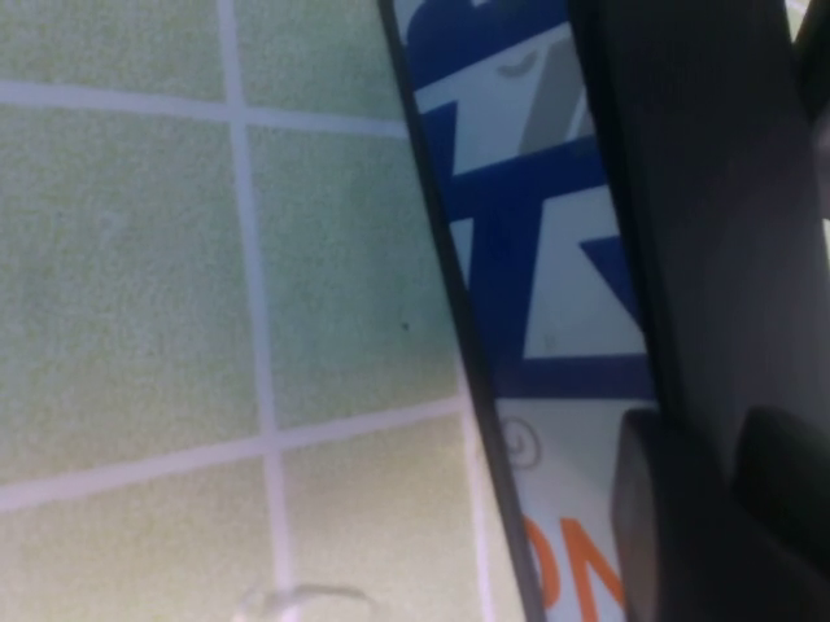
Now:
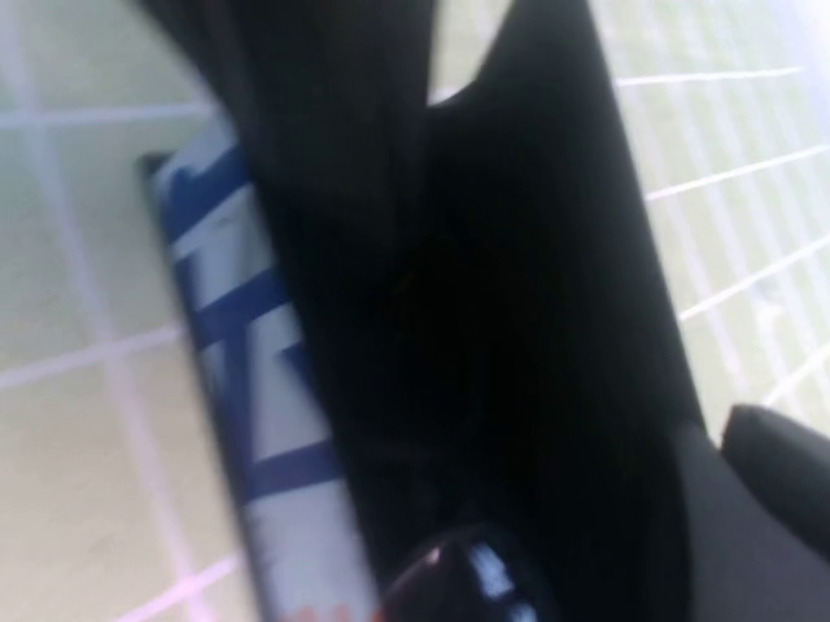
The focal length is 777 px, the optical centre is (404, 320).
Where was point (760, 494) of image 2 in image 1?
on the gripper
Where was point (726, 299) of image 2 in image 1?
out of view
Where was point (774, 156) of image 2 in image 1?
out of view
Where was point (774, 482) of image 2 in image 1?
on the gripper
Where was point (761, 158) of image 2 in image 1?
out of view
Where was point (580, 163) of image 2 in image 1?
out of view
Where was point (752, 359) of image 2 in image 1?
out of view
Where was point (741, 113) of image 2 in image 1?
out of view
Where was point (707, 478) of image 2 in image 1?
on the gripper
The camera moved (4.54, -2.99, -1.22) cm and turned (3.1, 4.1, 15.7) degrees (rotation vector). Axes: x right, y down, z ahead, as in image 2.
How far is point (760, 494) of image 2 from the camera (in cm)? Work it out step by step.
In image 1: it moves with the camera, so can't triangulate
Depth ≈ 8.9 cm
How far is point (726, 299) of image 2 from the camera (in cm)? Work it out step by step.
In image 1: out of view, so can't triangulate
Depth ≈ 32.8 cm
